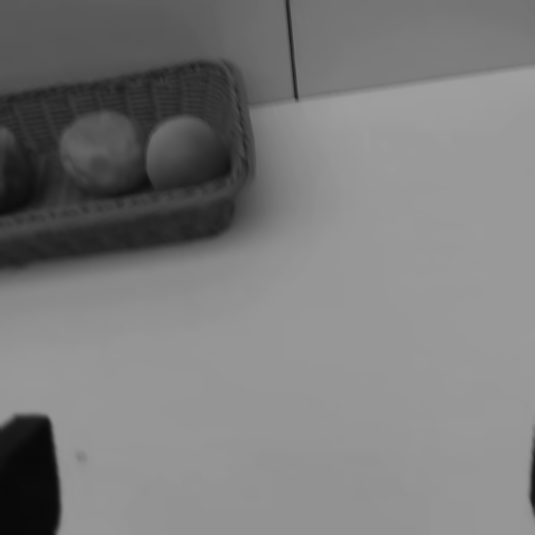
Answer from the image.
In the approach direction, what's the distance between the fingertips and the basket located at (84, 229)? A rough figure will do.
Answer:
0.38 m
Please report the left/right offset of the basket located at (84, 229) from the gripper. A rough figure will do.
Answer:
Left: 0.14 m
